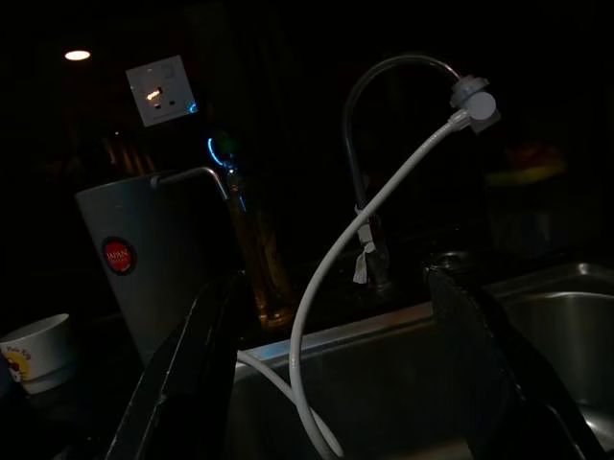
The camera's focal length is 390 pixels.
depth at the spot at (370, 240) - 20 in
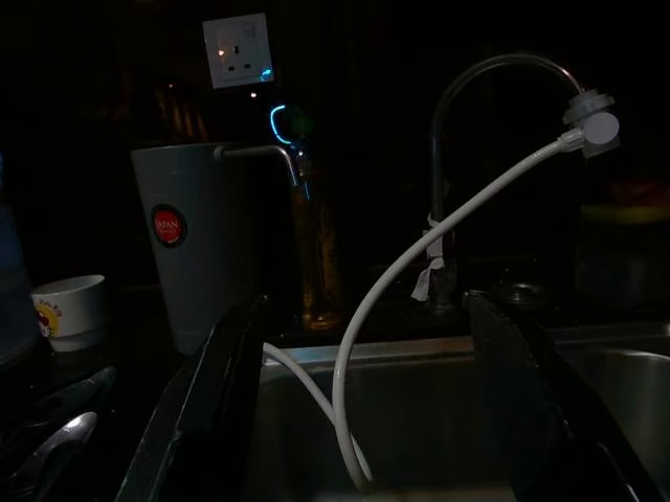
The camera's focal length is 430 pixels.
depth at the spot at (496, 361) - 4 in
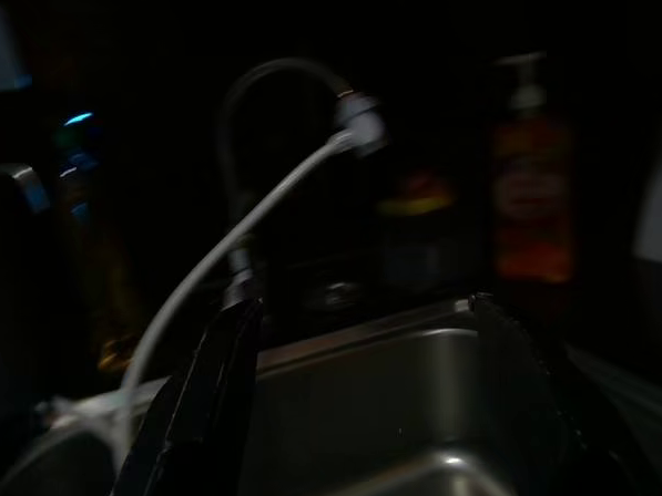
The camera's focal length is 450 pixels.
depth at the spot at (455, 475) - 21 in
